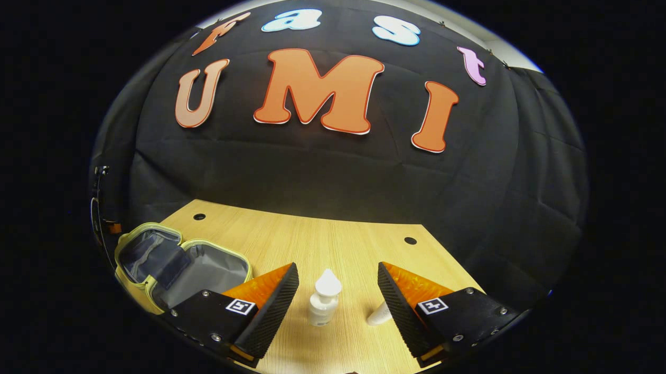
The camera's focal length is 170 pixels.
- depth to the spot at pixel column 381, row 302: 30.3 centimeters
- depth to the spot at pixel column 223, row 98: 39.9 centimeters
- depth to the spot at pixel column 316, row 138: 49.1 centimeters
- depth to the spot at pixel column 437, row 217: 66.3 centimeters
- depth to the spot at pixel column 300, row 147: 50.5 centimeters
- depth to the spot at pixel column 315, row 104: 43.4 centimeters
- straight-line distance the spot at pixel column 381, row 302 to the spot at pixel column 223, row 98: 81.0 centimeters
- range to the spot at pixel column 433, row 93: 41.1 centimeters
